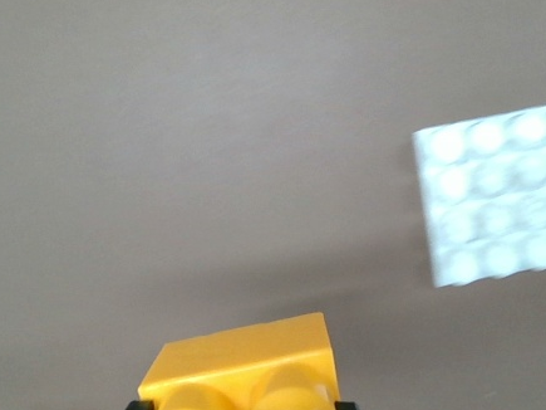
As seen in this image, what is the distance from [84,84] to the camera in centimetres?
38.4

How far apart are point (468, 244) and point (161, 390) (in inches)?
11.77

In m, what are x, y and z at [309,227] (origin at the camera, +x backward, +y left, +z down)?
(-0.393, -0.029, 0.018)

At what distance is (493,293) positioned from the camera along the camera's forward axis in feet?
1.306

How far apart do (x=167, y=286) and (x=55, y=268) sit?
9.3 cm

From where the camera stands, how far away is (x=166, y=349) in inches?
6.95

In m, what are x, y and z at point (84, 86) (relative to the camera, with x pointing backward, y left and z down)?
(-0.384, 0.146, -0.092)

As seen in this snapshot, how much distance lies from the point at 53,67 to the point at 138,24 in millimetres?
74

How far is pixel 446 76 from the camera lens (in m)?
0.383

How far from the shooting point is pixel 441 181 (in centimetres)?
37.8

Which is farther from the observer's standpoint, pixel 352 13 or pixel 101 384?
pixel 101 384

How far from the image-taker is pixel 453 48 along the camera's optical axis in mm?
381

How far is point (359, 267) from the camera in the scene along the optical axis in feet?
1.299

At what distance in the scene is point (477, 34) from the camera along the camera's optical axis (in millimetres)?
380

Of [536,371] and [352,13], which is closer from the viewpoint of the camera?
[352,13]

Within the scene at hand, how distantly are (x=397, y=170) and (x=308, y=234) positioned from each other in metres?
0.087

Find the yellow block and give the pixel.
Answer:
(240, 401)
